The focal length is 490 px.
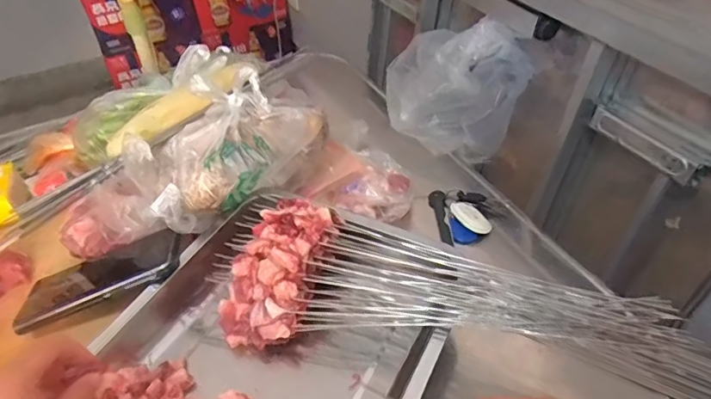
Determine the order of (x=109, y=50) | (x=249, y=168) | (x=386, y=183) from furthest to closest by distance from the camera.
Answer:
(x=109, y=50), (x=386, y=183), (x=249, y=168)

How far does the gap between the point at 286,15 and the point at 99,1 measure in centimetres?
53.4

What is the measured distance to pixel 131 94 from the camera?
1.833 feet

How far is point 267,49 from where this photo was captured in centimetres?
164.3

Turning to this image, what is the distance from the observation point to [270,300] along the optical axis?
0.42m

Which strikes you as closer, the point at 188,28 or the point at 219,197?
the point at 219,197

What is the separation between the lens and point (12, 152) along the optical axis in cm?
73.6

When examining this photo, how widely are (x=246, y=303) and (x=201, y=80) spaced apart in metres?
0.23

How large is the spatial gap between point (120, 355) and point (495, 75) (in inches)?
19.86

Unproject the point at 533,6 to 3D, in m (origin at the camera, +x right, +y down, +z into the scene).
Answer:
(0.223, -0.242, 0.610)

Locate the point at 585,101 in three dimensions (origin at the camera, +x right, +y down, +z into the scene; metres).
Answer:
(0.273, -0.117, 0.576)

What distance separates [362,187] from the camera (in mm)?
581

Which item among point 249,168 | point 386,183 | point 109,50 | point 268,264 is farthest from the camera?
point 109,50

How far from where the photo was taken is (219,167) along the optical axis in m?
0.48

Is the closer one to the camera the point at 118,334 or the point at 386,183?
the point at 118,334

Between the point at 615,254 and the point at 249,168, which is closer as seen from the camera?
the point at 249,168

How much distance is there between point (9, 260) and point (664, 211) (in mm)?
728

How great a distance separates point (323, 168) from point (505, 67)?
0.26 metres

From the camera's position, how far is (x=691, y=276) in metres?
0.59

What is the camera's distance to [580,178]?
63.9 cm

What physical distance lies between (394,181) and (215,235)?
0.693 ft

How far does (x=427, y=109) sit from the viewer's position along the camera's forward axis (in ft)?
1.97

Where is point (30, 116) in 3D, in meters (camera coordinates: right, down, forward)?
(-1.157, -0.296, 1.731)
